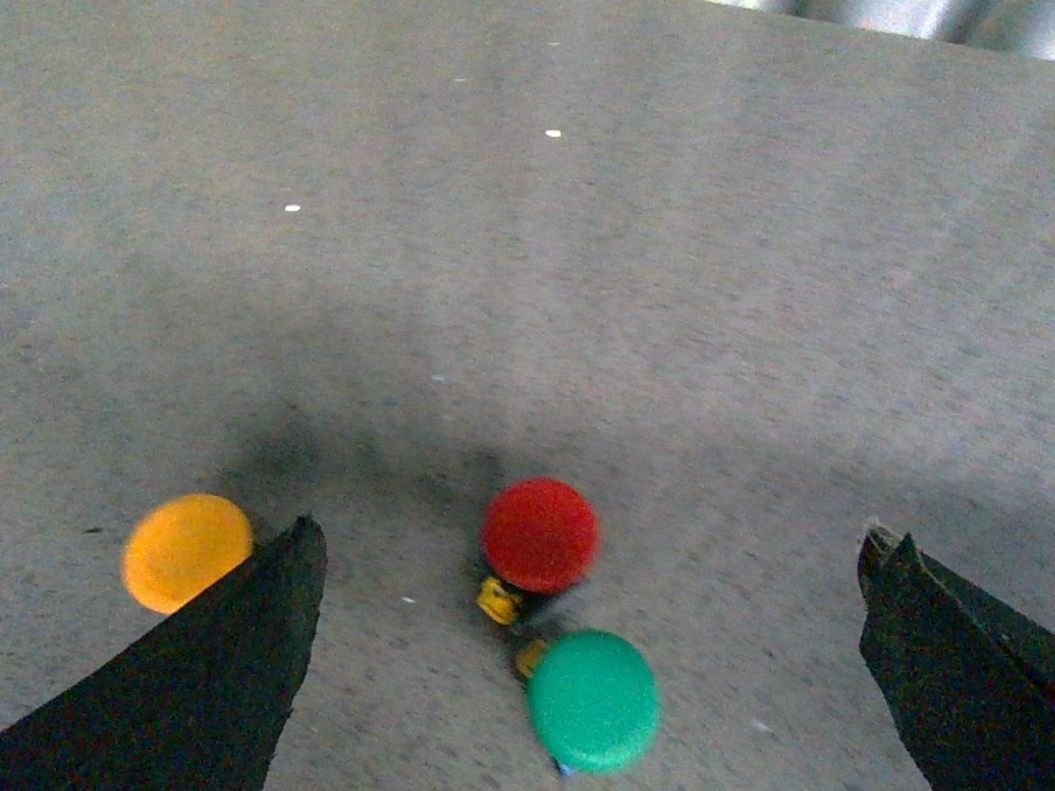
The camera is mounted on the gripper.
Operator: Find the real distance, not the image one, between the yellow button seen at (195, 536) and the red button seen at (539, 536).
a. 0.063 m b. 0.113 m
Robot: b
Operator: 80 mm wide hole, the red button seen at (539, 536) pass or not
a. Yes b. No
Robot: a
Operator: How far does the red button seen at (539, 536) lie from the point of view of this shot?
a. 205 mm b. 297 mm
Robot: a
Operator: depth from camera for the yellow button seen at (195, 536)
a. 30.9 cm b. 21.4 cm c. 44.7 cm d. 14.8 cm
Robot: b
